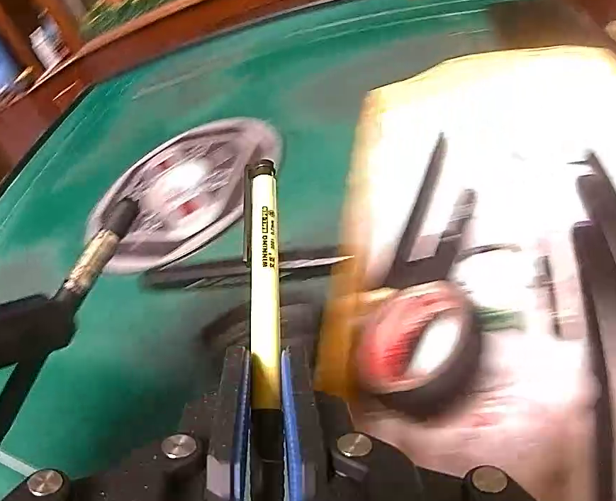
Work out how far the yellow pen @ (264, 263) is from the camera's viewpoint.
~138 millimetres

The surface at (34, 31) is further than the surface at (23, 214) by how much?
~842 millimetres

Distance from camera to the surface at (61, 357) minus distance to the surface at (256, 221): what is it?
~124 millimetres

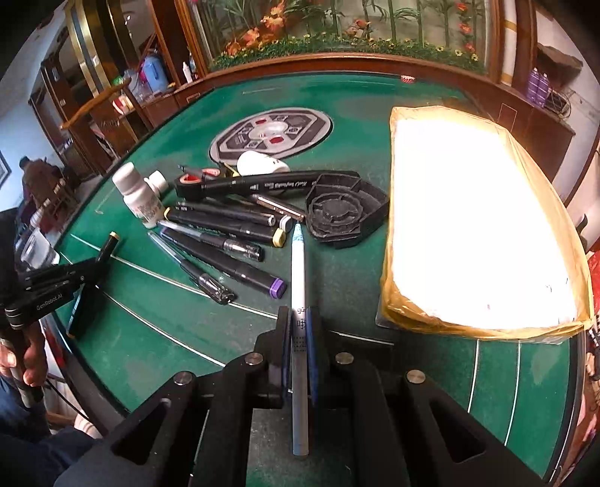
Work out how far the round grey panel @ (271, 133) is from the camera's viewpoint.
~311 millimetres

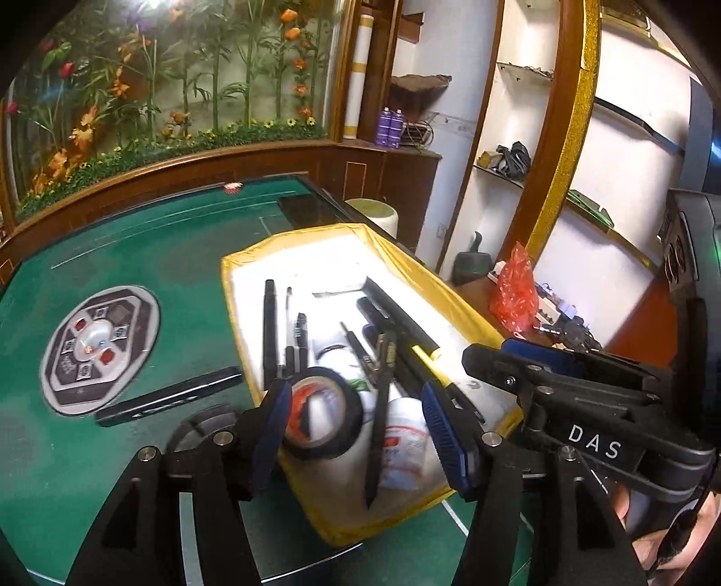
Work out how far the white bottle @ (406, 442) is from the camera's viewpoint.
~155 millimetres

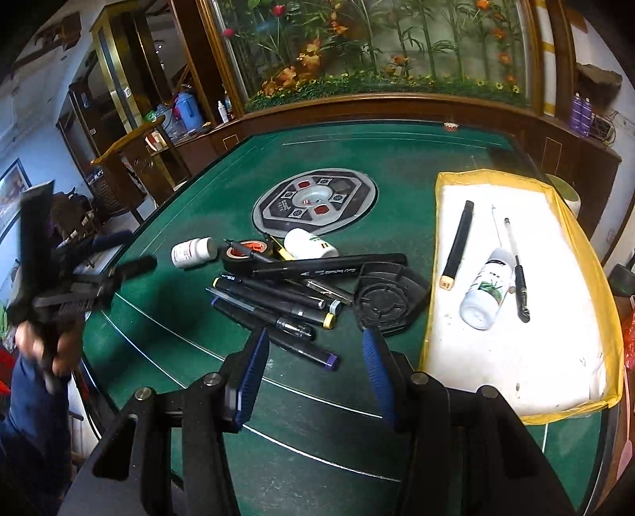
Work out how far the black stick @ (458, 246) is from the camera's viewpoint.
~218 millimetres

